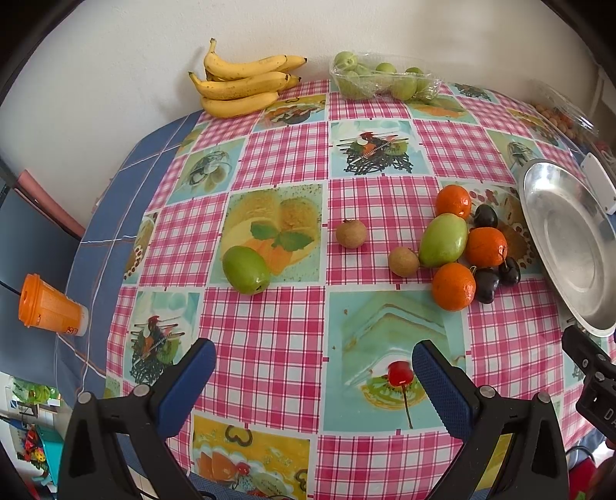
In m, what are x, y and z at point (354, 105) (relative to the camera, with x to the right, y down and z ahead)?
(0.069, -0.270, 0.312)

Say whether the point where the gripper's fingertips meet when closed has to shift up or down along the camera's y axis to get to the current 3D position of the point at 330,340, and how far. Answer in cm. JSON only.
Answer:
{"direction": "down", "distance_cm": 2.1}

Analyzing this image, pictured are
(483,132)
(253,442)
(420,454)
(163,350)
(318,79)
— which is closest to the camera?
(420,454)

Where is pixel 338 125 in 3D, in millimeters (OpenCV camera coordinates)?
(38, -208, 290)

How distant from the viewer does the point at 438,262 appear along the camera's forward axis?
0.551 ft

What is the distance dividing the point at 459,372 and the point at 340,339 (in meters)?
0.12

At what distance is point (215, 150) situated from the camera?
1.067 feet

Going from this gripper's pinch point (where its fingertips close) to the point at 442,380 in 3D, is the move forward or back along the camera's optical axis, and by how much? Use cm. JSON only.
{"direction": "back", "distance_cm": 5.7}

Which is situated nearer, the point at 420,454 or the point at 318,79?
the point at 420,454

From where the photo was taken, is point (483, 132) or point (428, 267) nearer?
point (428, 267)

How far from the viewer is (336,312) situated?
192 mm

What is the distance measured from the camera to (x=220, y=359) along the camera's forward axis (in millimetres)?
192

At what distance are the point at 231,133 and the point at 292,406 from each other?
0.40m

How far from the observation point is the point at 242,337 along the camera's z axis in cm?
19.8

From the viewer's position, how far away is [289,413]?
0.16 m

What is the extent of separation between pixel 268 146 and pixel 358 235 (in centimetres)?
20.9

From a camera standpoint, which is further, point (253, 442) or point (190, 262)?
point (190, 262)

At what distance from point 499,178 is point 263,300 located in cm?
31.3

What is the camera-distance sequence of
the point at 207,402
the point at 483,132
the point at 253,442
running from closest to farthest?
the point at 253,442
the point at 207,402
the point at 483,132

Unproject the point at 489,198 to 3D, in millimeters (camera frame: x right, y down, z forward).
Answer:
(200, -83, 204)

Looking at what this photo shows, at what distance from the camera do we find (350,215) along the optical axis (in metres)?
0.23

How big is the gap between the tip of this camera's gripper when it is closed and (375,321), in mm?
73

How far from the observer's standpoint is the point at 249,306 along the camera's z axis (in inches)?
8.26

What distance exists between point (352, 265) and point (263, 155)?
8.08 inches

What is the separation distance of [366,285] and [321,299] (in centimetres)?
4.0

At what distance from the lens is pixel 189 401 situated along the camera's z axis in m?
0.07

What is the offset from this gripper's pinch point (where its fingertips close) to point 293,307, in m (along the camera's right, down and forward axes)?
(-0.016, -0.003, 0.071)
